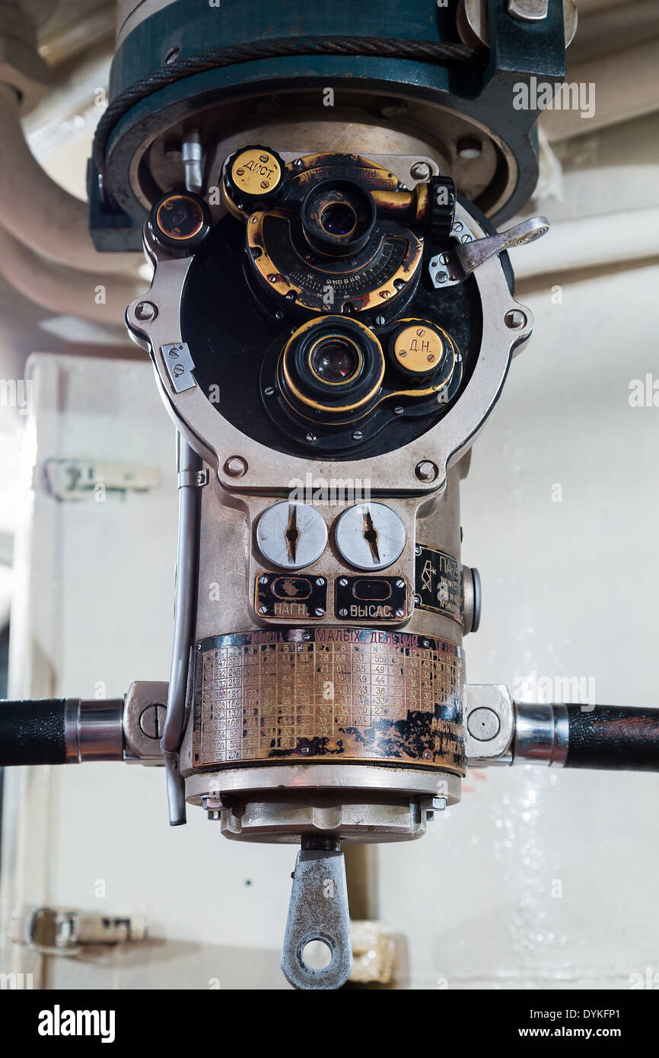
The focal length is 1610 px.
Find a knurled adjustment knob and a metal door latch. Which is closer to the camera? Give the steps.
Knurled adjustment knob: pixel (254, 176), depth ≈ 120.7 cm
Metal door latch: pixel (73, 930), depth ≈ 162.1 cm
Comparison: 120.7 < 162.1
Answer: knurled adjustment knob
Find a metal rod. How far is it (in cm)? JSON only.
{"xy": [183, 624], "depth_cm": 120.6}
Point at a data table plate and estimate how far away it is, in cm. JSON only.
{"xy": [329, 699], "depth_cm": 112.6}
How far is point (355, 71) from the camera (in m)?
1.203
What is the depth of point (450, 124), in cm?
128.6
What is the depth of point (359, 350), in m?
1.187
